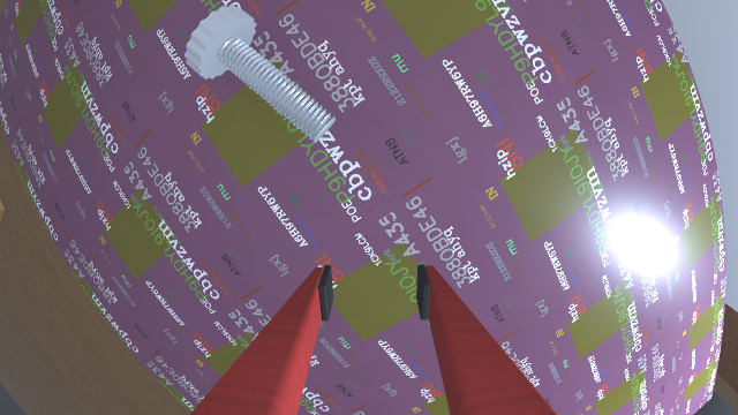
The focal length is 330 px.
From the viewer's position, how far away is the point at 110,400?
1289mm

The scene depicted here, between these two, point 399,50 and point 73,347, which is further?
point 73,347

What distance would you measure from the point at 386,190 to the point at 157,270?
0.207m

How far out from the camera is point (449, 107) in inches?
8.04

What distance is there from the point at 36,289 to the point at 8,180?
60.2 cm

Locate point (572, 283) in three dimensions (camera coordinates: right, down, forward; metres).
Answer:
(0.167, 0.062, 0.234)

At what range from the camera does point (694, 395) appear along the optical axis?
0.286 meters

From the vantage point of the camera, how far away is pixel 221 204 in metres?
0.227

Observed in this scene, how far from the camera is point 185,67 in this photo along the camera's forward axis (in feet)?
0.659

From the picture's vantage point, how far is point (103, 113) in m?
0.210

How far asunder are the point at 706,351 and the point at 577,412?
23.6 cm

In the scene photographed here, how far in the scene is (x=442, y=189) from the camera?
218 mm

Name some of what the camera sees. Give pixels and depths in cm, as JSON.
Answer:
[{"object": "bolt", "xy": [251, 68], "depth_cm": 17.1}]

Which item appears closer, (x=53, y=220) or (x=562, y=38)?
(x=562, y=38)

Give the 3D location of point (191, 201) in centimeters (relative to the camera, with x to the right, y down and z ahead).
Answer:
(-13.3, -0.5, 22.7)

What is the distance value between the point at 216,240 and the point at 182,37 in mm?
155

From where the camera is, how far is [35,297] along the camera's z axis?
113.4 centimetres
